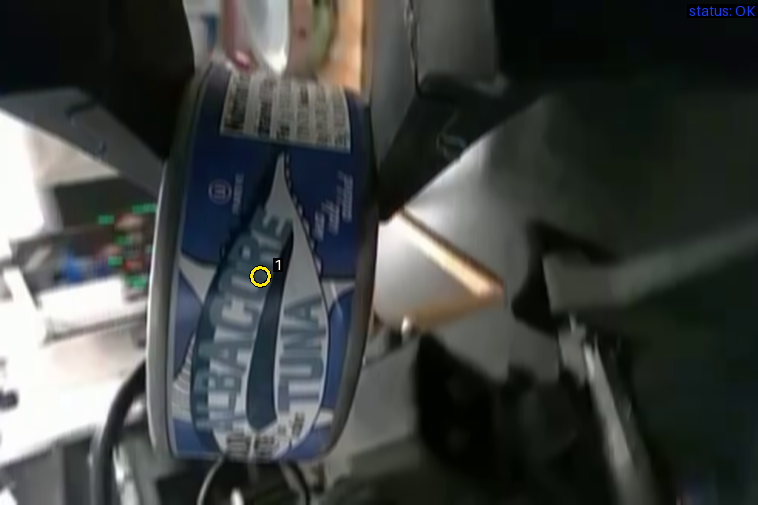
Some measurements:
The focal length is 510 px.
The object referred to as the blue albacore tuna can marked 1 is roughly 7.1 centimeters long.
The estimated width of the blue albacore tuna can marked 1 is 3.5 centimeters.
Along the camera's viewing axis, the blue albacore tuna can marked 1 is 7.9 centimeters out.
